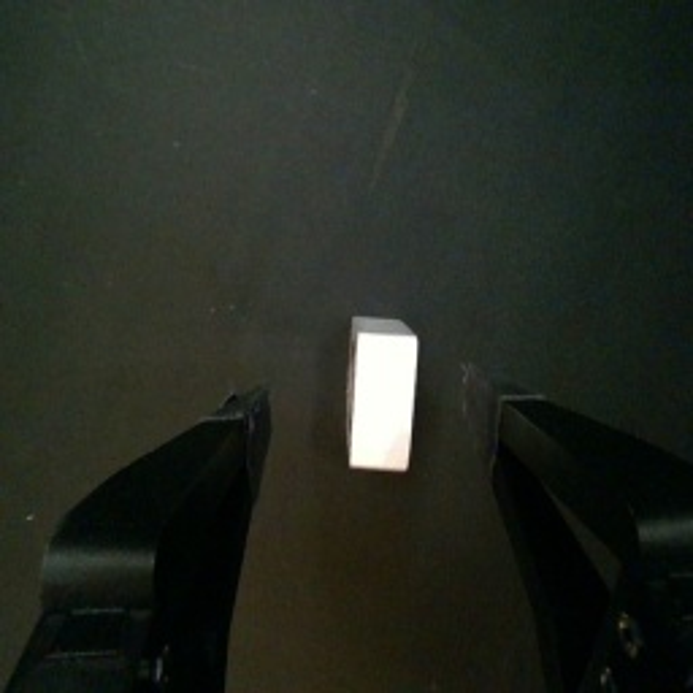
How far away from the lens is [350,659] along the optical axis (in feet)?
0.583
